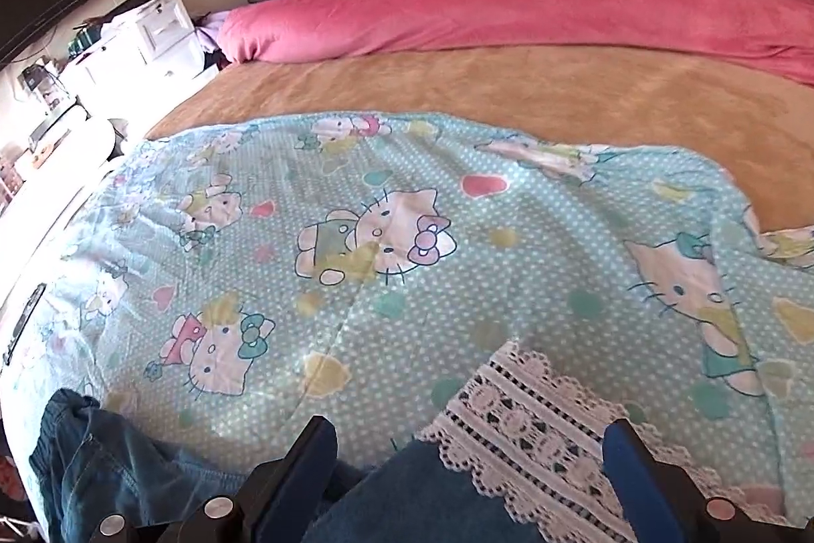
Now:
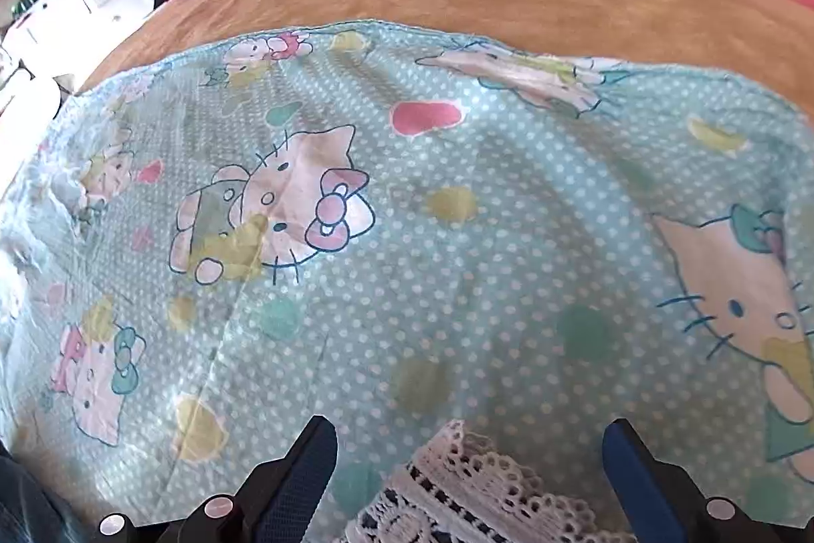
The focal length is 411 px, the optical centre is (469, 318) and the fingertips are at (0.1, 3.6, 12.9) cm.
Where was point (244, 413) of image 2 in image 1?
[365, 361]
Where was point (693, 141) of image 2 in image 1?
[655, 196]
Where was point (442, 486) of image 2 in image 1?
[508, 369]
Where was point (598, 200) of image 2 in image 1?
[591, 234]
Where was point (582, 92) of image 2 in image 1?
[584, 169]
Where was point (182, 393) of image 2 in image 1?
[312, 352]
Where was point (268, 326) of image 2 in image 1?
[383, 309]
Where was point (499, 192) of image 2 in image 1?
[532, 231]
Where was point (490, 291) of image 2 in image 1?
[529, 284]
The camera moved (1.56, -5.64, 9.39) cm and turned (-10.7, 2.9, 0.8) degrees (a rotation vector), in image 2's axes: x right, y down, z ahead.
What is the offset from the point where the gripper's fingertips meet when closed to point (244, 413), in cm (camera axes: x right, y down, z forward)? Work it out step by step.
In image 1: (365, 361)
Lens distortion: too large to triangulate
Depth ≈ 14.1 cm
Right of the camera ≈ -8.9 cm
Down from the camera ≈ 3.7 cm
From the fingertips = (right, down, depth) − fingertips = (-8.9, 3.7, 14.1) − (0.1, 3.6, 12.9) = (-9.0, 0.1, 1.2) cm
Would closing now pinch that exact spot? no
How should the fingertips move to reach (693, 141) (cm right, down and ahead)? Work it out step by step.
In image 1: (655, 196)
Lens distortion: too large to triangulate
Depth ≈ 15.6 cm
Right of the camera ≈ 10.3 cm
Down from the camera ≈ -8.1 cm
From the fingertips = (right, down, depth) − fingertips = (10.3, -8.1, 15.6) − (0.1, 3.6, 12.9) = (10.2, -11.7, 2.7) cm
Would closing now pinch that exact spot? no
